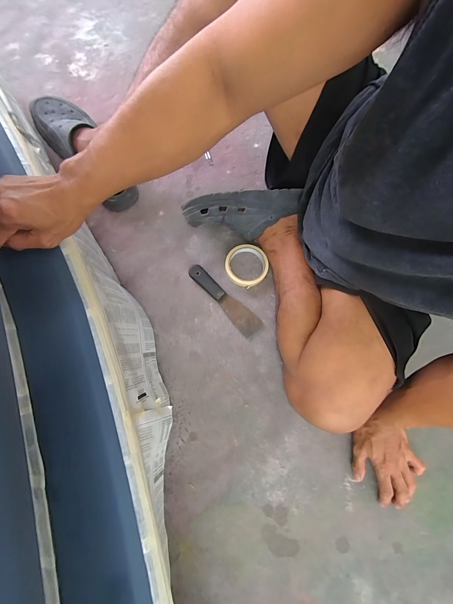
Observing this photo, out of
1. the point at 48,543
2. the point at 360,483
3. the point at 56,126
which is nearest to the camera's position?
the point at 48,543

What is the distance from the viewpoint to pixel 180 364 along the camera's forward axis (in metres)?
0.515

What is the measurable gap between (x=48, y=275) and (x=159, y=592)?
39.4 cm

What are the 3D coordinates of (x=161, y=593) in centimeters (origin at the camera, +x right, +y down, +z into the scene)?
(-7.0, 31.3, 26.7)

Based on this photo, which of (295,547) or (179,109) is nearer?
(179,109)

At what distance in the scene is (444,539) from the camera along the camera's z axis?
0.452 meters

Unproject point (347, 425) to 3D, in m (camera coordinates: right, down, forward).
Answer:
(0.181, 0.186, 0.372)

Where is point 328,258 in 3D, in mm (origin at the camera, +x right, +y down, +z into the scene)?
(178, -76, 432)

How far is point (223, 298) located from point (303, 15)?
0.415 metres

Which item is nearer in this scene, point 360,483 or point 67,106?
point 360,483

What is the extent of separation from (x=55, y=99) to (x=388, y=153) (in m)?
0.688

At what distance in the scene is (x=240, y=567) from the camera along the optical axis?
0.428m

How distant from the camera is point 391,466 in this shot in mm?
445

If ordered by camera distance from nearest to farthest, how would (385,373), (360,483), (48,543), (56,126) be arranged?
(48,543) → (385,373) → (360,483) → (56,126)

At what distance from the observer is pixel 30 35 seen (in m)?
0.718

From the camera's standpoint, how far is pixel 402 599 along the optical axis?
42.4 cm

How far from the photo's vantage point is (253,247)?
0.560m

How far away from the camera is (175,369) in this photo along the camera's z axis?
1.680 ft

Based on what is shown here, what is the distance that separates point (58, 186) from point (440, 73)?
1.217 feet

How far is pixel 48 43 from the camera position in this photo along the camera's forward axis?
710 mm

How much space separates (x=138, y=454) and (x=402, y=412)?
16.05 inches

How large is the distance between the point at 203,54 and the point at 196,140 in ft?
0.239

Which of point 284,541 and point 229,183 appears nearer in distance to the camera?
point 284,541
